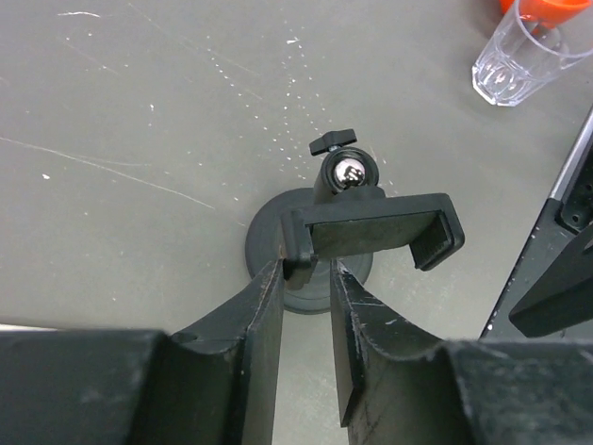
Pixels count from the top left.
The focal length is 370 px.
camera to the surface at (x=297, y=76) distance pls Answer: 38.1 cm, roughly.
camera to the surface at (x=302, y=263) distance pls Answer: 13.4 cm, roughly.
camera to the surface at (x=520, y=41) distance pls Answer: 31.9 cm, roughly.
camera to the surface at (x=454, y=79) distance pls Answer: 39.6 cm, roughly.
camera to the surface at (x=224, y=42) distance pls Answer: 38.5 cm, roughly.
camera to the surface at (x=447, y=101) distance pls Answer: 38.8 cm, roughly.
